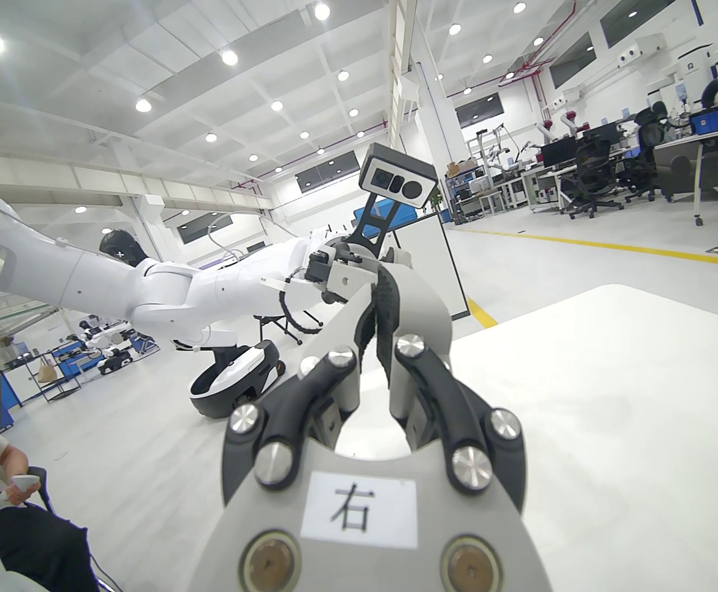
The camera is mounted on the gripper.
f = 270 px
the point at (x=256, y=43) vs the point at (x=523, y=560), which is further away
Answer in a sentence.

The point at (x=256, y=43) sits farther back.

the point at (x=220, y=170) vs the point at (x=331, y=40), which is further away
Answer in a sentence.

The point at (x=220, y=170) sits farther back.

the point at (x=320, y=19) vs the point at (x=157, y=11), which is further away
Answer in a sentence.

The point at (x=320, y=19) sits farther back.

